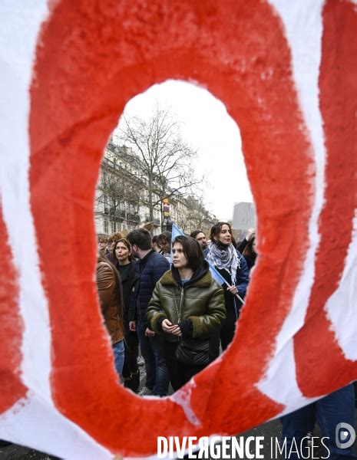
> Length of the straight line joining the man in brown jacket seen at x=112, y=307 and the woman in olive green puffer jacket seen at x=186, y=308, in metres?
0.61
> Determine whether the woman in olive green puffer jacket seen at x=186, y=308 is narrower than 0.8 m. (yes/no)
yes
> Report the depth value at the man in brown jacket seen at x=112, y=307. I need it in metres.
4.40
